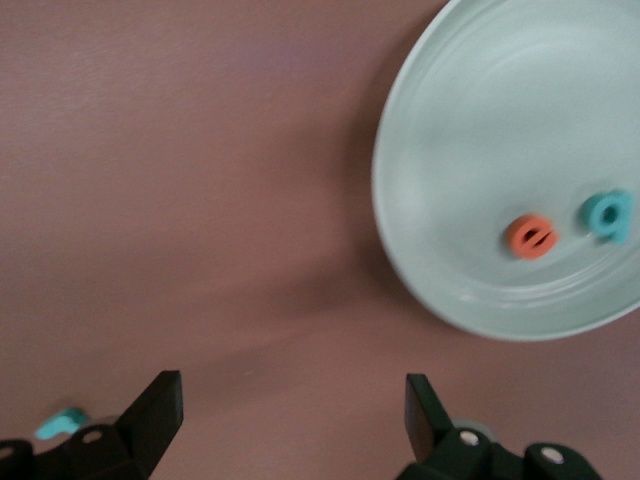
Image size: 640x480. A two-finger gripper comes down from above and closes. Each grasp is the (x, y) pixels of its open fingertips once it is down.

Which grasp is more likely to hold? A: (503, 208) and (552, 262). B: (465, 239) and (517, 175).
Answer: A

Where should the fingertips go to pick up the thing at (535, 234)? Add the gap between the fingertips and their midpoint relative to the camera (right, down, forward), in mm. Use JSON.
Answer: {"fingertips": [[505, 269], [555, 200]], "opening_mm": 47, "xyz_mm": [121, -3, 224]}

